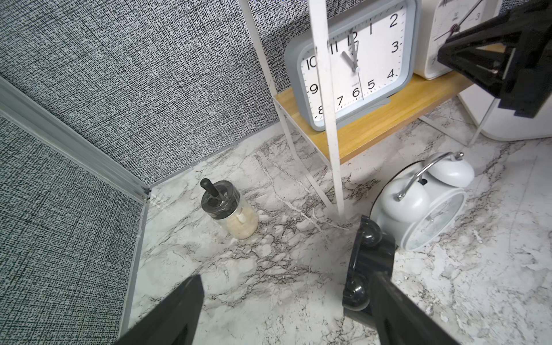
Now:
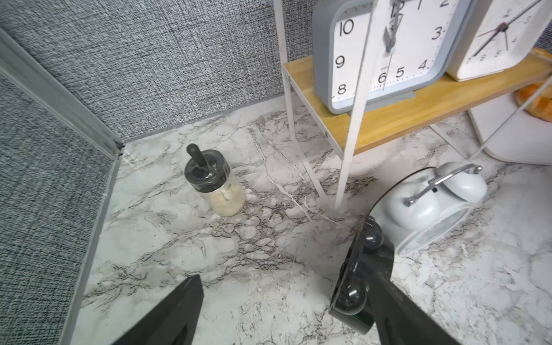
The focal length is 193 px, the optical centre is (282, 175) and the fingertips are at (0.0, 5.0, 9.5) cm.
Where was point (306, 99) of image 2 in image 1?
[295, 122]
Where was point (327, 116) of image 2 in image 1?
[314, 134]
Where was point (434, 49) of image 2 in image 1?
[397, 59]
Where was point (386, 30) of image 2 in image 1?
[347, 56]
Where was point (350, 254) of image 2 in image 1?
[352, 254]
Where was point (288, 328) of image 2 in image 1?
[311, 337]
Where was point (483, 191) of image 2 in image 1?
[470, 174]
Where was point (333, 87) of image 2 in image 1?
[312, 110]
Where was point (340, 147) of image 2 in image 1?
[327, 159]
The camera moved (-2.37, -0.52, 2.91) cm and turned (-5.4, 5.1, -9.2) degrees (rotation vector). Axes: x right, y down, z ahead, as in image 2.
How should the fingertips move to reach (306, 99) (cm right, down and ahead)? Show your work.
Same point in image 1: (295, 122)
Lens distortion: small
Without the rotation = (295, 122) rotated by (5.4, -5.1, 9.2) degrees = (288, 104)
Disparity in x = 288 - 306 = -18 px
Pixels from centre = 288 - 282 = 6 px
Depth = (focal length * move right - pixels from centre * move ahead) / disparity = (193 * (-2.37) - 6 * 2.91) / (-18) = (-457.41 - 17.46) / (-18) = -474.87 / (-18) = 26.4 cm
Right of the camera: about 3.3 cm
Down from the camera: about -9.7 cm
Offset = (right, down, depth) - fingertips = (3.3, -9.7, 26.4) - (0.0, 5.0, 9.5) = (3.3, -14.7, 16.9) cm
Is that point where the fingertips would close? no
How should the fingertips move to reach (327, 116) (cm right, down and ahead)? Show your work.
Same point in image 1: (314, 134)
Lens distortion: small
Without the rotation = (314, 134) rotated by (5.4, -5.1, 9.2) degrees = (305, 120)
Disparity in x = 305 - 327 = -22 px
Pixels from centre = 305 - 282 = 23 px
Depth = (focal length * move right - pixels from centre * move ahead) / disparity = (193 * (-2.37) - 23 * 2.91) / (-22) = (-457.41 - 66.93) / (-22) = -524.34 / (-22) = 23.8 cm
Right of the camera: about 5.6 cm
Down from the camera: about -6.8 cm
Offset = (right, down, depth) - fingertips = (5.6, -6.8, 23.8) - (0.0, 5.0, 9.5) = (5.6, -11.8, 14.3) cm
Is that point where the fingertips would close? no
